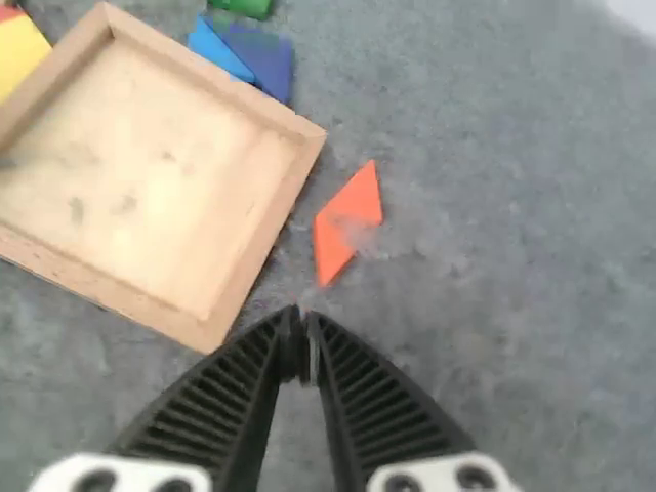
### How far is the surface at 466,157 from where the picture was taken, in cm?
27.2 cm

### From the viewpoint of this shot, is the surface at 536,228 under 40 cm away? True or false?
true

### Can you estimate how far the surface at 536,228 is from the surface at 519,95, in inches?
3.8 in

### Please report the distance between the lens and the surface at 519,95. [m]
0.307 m

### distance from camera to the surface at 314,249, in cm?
22.2 cm

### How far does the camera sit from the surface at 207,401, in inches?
3.6 in

